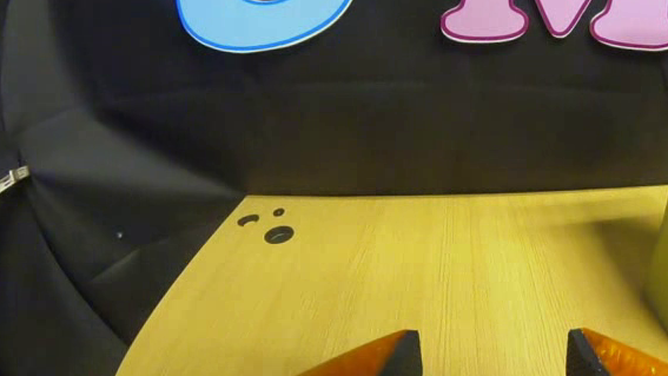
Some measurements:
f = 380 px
### Pixel (493, 218) to pixel (504, 150), how far? Report lengths in centimeters. Round it. Tell me briefly.
My estimate is 13 cm.

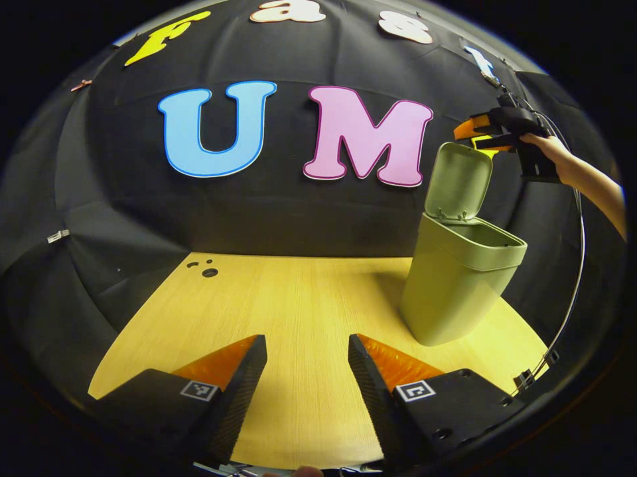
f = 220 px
### Pixel (241, 232) to pixel (318, 213), how far? Report lengths in centimeters. Round it. Tell me briefly.
My estimate is 24 cm.

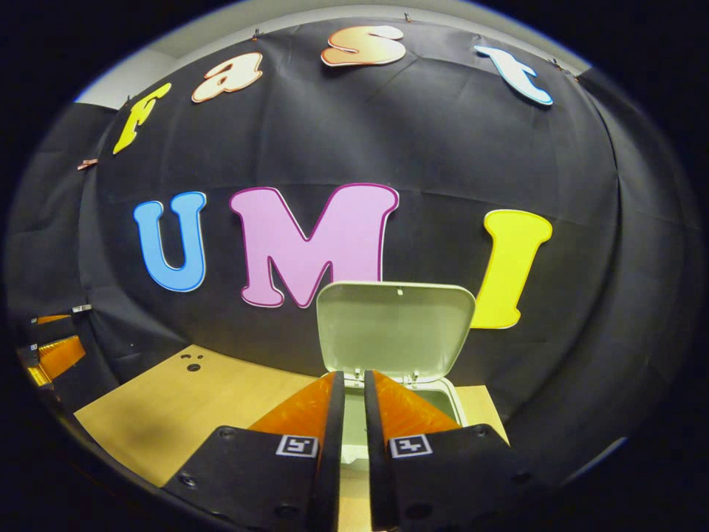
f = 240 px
### Pixel (289, 351) to pixel (233, 168), how far? Report lengths in centimeters. Round it. Tell me briefly.
My estimate is 54 cm.

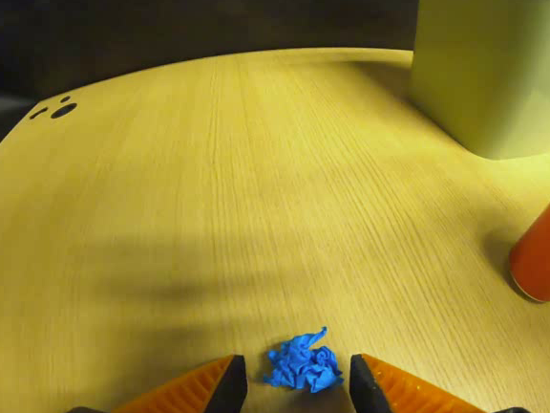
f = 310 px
### Pixel (135, 346) to pixel (249, 398), how far? Report lengths in centimeters. Round it. Tell me briefly.
My estimate is 8 cm.

